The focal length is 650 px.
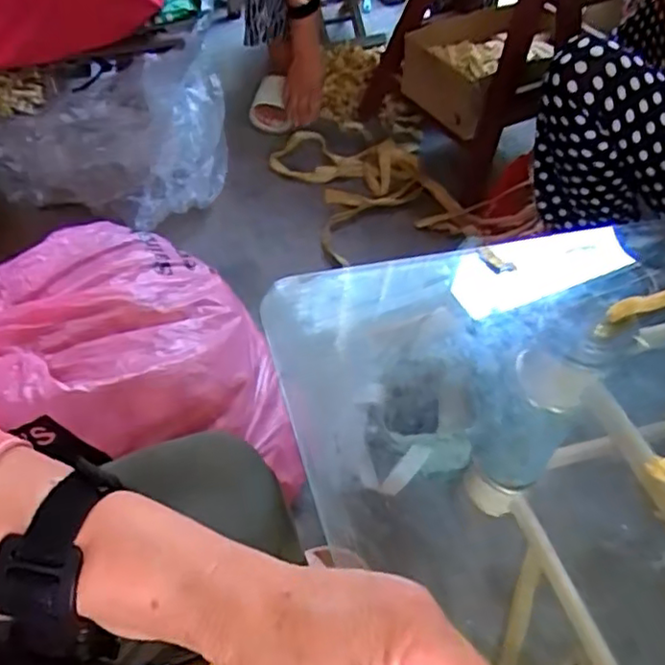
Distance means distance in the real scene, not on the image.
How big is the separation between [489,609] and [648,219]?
1.933ft

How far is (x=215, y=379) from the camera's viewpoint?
2.481 ft

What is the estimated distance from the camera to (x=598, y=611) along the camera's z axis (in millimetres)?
862

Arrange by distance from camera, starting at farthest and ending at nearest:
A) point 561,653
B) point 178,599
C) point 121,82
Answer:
point 121,82
point 561,653
point 178,599

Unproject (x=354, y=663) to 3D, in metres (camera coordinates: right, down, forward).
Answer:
(0.007, 0.112, 0.223)

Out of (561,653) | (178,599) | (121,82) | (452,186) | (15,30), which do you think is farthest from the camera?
(452,186)

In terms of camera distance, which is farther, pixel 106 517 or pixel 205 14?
pixel 205 14

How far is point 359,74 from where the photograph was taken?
1.581 metres

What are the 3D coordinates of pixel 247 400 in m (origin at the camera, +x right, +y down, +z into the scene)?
(-0.106, 0.084, 0.807)

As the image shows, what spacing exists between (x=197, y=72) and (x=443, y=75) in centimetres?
55.4

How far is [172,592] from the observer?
0.794ft

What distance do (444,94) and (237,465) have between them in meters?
1.044

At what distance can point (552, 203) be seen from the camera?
3.473 feet

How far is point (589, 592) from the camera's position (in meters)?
0.839

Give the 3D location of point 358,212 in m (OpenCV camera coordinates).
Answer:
(0.049, -0.232, 1.265)

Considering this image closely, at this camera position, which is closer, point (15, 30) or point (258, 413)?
point (258, 413)

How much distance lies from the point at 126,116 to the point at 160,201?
0.183 meters

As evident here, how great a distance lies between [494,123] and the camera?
125.8 centimetres

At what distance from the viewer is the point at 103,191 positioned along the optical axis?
1.170m

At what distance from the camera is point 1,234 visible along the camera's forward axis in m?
1.159

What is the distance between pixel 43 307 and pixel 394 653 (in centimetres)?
64.4

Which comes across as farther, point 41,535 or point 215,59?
point 215,59

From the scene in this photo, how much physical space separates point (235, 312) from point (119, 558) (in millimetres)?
596
